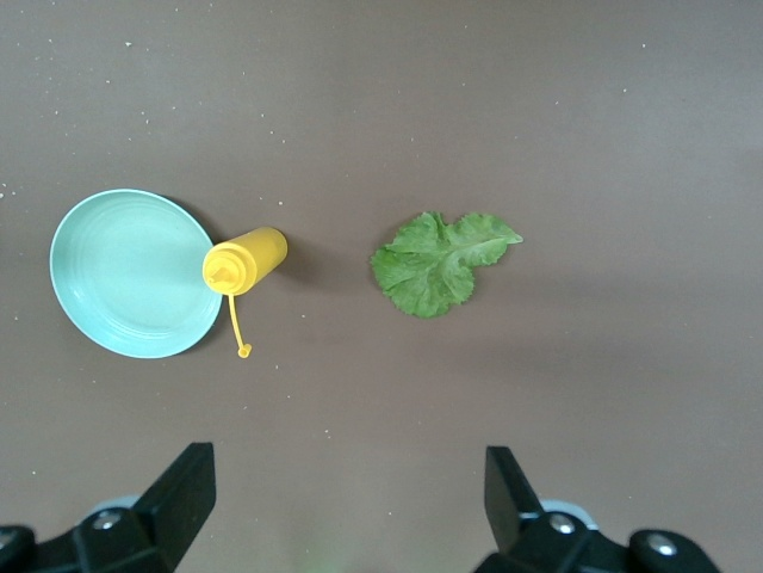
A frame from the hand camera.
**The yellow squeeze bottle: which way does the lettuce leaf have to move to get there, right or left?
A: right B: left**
B

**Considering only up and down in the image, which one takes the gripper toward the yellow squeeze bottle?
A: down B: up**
B

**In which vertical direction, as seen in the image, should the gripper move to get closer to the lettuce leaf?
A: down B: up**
B

